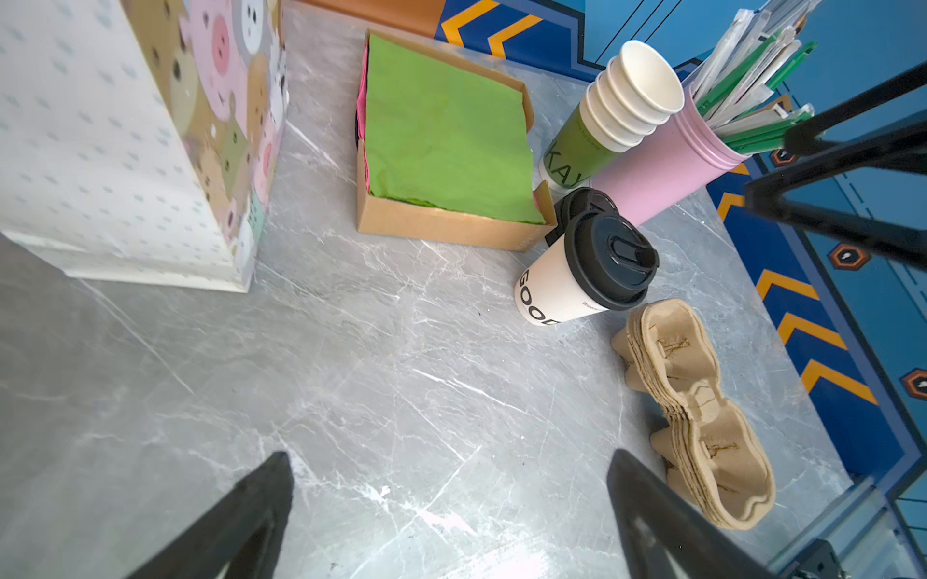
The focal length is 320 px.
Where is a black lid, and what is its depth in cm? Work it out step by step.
Position in the image: (613, 258)
Endpoints: (570, 222), (645, 293)
Span in the image = √((645 − 570)² + (293 − 222)²) = 103 px
Actual span ≈ 8.4 cm
Distance from the camera = focal length × actual span / span in the image = 320 × 8.4 / 103 = 26.1 cm
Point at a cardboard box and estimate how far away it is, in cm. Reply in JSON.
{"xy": [384, 215], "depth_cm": 30.0}
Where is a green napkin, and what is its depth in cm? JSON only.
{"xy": [449, 151], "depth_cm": 34.3}
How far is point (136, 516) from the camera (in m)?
0.200
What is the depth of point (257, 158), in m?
0.244
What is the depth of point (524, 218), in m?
0.349
